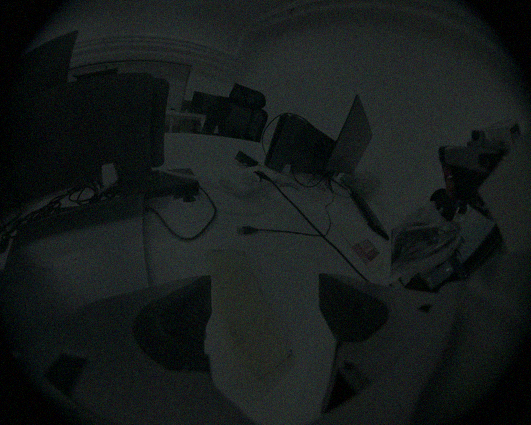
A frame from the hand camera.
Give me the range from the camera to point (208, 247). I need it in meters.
about 0.206m
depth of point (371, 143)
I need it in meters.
about 0.924m
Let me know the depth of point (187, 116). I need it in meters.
about 1.788m
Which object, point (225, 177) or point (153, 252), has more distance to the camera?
point (225, 177)
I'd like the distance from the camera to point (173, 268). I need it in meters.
about 0.157m
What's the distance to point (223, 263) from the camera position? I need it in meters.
about 0.159m
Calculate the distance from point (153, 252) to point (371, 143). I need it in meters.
about 1.583m
